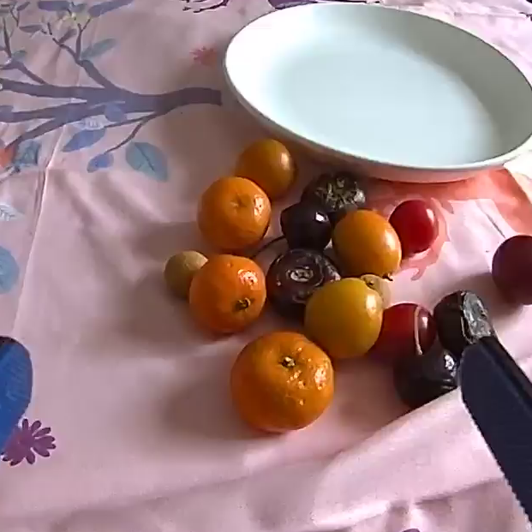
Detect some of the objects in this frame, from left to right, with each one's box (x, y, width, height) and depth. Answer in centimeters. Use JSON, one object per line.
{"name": "yellow round fruit", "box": [235, 139, 61, 62], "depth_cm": 31.6}
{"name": "yellow round fruit", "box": [304, 278, 80, 82], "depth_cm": 22.5}
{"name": "yellow round fruit", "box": [332, 209, 70, 67], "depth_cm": 27.1}
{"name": "red tomato", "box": [370, 303, 64, 59], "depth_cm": 23.2}
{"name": "red tomato", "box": [388, 198, 50, 60], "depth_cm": 28.7}

